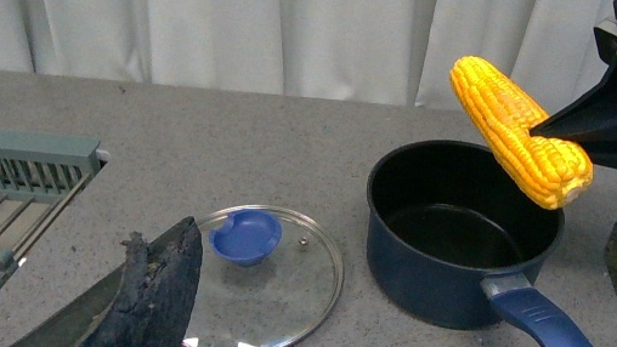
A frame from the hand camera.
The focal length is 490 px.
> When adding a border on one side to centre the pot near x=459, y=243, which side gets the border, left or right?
Right
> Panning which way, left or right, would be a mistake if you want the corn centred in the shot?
Left
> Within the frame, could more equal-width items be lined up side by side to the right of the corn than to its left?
No
